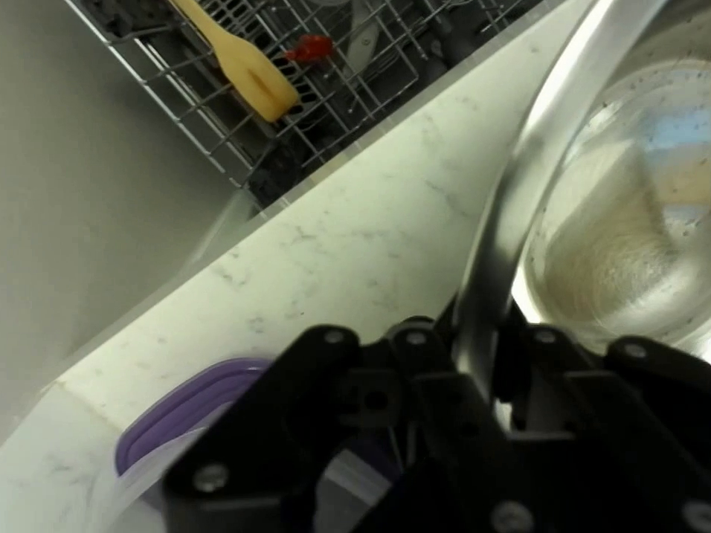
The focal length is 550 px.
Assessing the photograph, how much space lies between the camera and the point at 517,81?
0.289 m

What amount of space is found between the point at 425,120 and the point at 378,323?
135 mm

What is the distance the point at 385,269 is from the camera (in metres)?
0.341

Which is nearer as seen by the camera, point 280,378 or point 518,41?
point 280,378

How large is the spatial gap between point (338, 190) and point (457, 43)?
14.43 inches

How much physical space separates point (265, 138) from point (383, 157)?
1.376 ft

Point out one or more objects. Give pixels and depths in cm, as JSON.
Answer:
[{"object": "wooden spatula", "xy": [253, 73], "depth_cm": 64.9}]

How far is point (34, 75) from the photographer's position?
0.581 metres

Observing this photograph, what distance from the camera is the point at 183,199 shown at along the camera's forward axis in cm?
68.1

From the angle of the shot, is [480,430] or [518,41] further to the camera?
[518,41]

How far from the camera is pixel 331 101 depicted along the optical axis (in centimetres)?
66.9

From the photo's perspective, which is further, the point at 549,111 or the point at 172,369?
the point at 172,369

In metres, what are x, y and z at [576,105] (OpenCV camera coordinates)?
(0.047, -0.034, 0.115)

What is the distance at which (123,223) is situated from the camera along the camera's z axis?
575mm

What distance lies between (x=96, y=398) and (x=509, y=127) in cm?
33.3

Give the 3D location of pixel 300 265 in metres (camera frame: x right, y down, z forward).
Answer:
(-0.034, 0.000, 0.340)

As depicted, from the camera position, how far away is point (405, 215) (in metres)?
0.325

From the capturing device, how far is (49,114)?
0.570 meters
